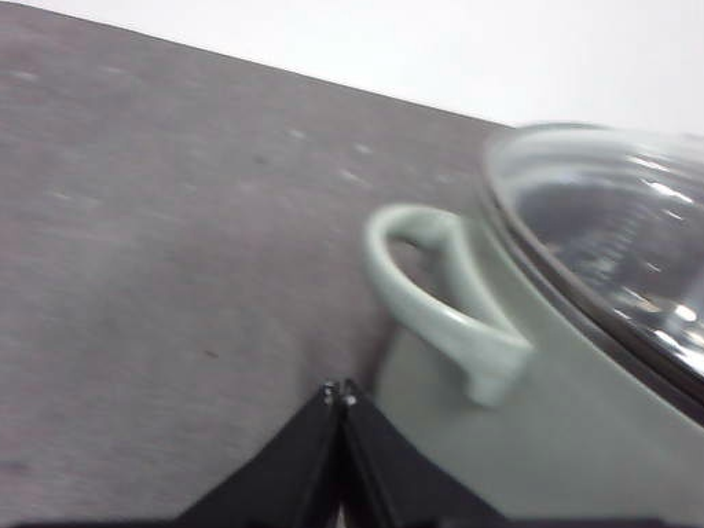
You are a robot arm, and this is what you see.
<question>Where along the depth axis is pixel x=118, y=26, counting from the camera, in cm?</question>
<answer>71.6 cm</answer>
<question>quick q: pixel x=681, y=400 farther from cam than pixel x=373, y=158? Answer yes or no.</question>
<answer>no</answer>
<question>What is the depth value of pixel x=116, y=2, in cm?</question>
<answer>70.2 cm</answer>
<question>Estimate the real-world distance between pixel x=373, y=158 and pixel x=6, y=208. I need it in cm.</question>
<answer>32.0 cm</answer>
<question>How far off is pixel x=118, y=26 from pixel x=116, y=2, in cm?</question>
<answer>2.6 cm</answer>
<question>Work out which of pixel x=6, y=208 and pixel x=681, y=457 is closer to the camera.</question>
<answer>pixel x=681, y=457</answer>
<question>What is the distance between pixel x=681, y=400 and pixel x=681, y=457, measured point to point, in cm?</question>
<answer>1.4 cm</answer>
